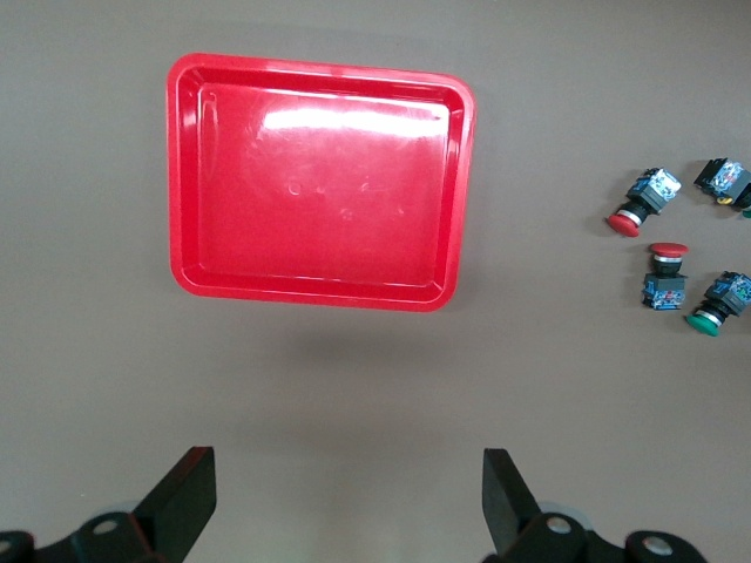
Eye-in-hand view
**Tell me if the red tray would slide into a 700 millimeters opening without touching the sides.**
yes

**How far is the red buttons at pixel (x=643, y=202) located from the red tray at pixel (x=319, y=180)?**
372 millimeters

